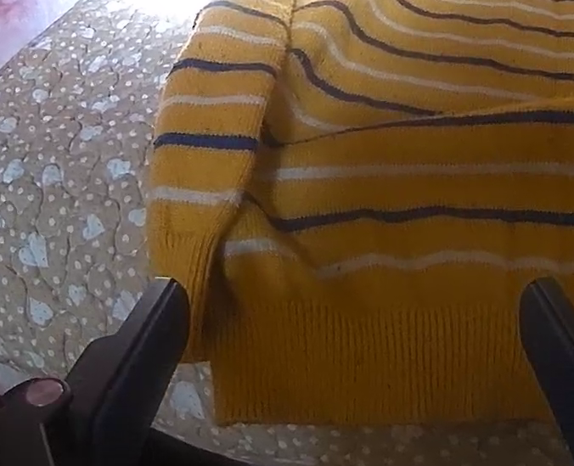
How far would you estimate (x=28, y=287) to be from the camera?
230 mm

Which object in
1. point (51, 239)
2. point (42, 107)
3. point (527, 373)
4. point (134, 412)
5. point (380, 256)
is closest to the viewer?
point (134, 412)

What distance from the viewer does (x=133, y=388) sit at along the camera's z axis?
0.09 metres

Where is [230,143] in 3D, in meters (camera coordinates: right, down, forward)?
(-0.020, -0.031, 0.179)

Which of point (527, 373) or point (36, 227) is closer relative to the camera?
point (527, 373)

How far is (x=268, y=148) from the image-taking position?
0.694ft

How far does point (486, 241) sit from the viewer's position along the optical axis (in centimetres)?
17.8

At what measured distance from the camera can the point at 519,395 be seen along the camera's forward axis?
159 mm

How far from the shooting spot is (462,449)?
0.18m

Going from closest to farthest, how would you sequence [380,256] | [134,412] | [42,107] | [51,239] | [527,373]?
[134,412], [527,373], [380,256], [51,239], [42,107]

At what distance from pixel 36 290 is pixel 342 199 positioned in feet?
0.49

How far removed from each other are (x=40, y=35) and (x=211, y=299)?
267mm

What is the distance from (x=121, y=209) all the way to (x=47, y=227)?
43 mm

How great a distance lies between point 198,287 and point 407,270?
0.235ft

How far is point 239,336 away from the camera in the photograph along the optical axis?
0.17 meters

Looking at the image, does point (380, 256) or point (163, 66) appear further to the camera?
point (163, 66)

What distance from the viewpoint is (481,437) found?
17.5 centimetres

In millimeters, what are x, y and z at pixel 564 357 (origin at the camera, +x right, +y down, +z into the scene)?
(50, 25, 86)

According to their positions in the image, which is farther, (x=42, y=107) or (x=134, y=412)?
(x=42, y=107)

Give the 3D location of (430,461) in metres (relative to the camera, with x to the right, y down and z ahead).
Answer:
(0.051, 0.090, 0.182)

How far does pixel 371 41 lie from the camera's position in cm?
25.3

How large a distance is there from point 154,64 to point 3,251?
136 mm
